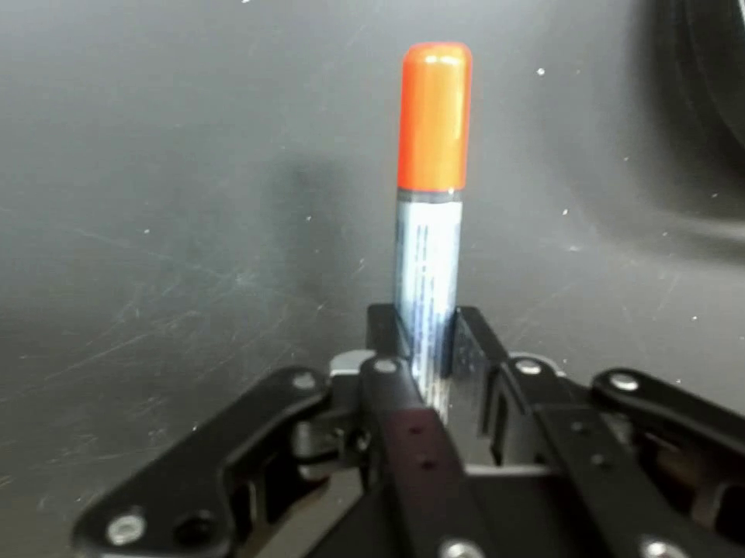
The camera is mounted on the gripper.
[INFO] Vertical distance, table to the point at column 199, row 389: 0 mm
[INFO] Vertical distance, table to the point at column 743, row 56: 37 mm
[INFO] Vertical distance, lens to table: 234 mm
